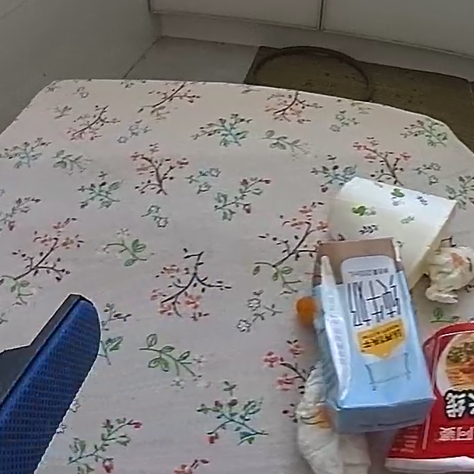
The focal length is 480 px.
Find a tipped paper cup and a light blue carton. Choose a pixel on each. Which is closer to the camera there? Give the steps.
Tipped paper cup: pixel (394, 215), depth ≈ 33.6 cm
Light blue carton: pixel (370, 344), depth ≈ 25.0 cm
Depths: 25.0 < 33.6
Closer: light blue carton
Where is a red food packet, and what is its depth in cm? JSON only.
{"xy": [468, 414], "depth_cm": 22.1}
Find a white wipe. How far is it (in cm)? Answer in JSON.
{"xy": [335, 461], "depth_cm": 22.1}
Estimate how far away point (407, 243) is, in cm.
32.2
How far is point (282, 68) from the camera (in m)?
1.019
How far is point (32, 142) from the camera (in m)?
0.423
